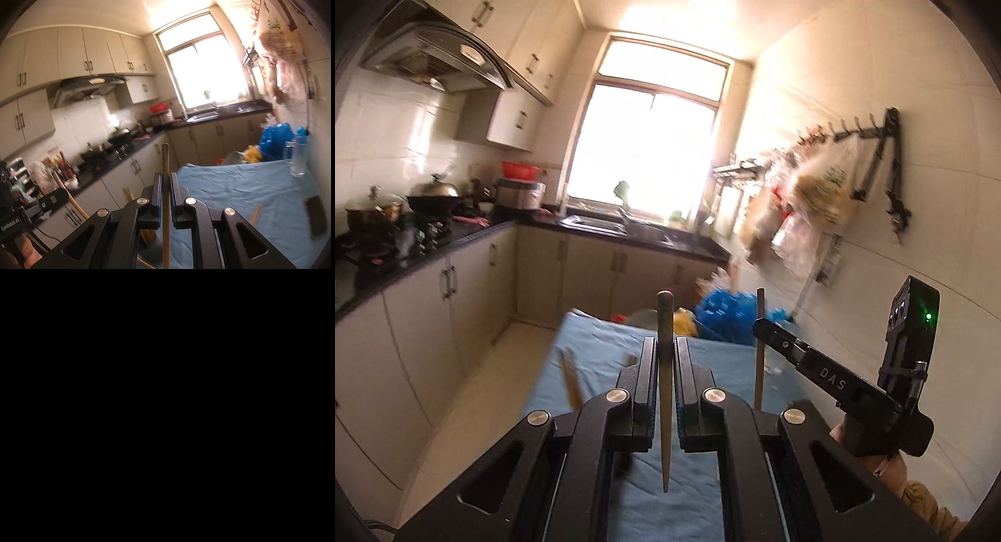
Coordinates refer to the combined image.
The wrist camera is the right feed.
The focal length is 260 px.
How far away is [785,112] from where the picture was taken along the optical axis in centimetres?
112.6

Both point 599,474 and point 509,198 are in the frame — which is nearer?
point 599,474

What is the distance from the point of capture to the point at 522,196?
1.39 m

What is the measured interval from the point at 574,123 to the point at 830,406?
2396 mm

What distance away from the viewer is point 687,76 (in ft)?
5.81

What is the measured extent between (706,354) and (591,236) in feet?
3.70

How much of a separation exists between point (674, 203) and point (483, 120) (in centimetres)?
166.2

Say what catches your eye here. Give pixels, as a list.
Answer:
- single chopstick [665, 375]

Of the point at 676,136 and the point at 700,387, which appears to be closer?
the point at 700,387

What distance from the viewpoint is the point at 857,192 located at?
60.4 centimetres

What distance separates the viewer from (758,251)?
1254 millimetres

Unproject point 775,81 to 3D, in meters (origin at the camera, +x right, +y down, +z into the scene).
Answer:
(0.752, -1.367, 1.252)

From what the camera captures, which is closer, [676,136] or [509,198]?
[509,198]

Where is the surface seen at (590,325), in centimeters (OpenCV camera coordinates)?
(-21.5, 12.9, 70.1)

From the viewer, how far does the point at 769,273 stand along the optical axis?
1.17 m

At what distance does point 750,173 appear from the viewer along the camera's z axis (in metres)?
1.48

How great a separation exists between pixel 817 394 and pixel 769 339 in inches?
28.99

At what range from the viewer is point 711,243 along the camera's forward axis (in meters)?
2.04
